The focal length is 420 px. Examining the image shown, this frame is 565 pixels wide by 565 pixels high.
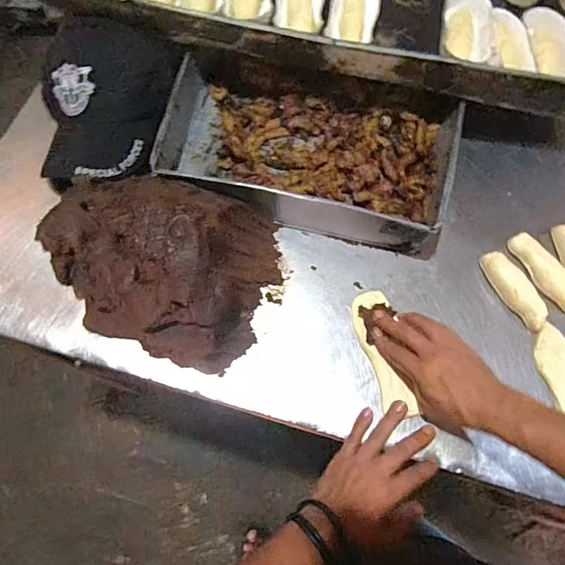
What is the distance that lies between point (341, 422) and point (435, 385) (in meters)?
0.12

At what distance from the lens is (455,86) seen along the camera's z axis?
53.6 cm

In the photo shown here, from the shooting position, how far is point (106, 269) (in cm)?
42.6

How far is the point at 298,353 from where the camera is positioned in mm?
499

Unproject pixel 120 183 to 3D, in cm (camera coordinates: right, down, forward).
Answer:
(-18.7, -11.3, 48.2)

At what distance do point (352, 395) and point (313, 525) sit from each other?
0.15m

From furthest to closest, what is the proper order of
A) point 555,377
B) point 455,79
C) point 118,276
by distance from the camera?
point 455,79 → point 555,377 → point 118,276

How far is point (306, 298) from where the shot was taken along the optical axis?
1.693 feet

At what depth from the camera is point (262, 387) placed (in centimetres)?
48.4

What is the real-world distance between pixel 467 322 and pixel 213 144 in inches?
16.16

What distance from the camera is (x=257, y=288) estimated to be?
51.0 cm

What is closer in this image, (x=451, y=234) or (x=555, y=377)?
(x=555, y=377)

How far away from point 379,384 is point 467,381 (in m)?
0.10

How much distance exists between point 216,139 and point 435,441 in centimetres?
47.6

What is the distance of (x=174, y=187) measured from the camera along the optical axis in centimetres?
47.3

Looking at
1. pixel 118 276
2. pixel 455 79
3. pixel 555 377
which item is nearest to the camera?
pixel 118 276

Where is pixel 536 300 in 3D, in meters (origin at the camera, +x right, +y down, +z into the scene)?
(0.298, 0.021, 0.490)

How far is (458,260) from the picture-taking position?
0.54 meters

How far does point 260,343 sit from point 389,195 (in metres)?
0.25

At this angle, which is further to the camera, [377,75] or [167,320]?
[377,75]

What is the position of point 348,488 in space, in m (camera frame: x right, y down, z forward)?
(0.064, 0.200, 0.407)

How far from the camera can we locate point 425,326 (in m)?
0.46

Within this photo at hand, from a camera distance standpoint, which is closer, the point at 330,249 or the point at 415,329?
the point at 415,329
